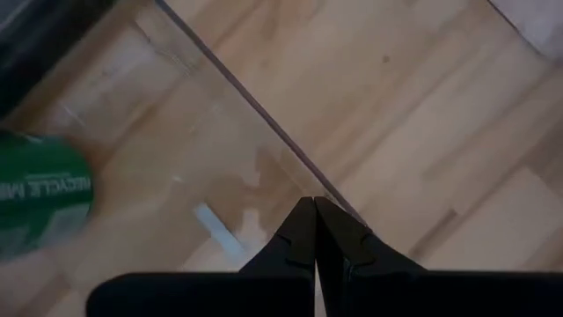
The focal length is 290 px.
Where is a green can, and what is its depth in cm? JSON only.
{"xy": [46, 175], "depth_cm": 13.6}
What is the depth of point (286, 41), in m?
0.177
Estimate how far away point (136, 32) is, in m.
0.178
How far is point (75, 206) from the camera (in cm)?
15.5
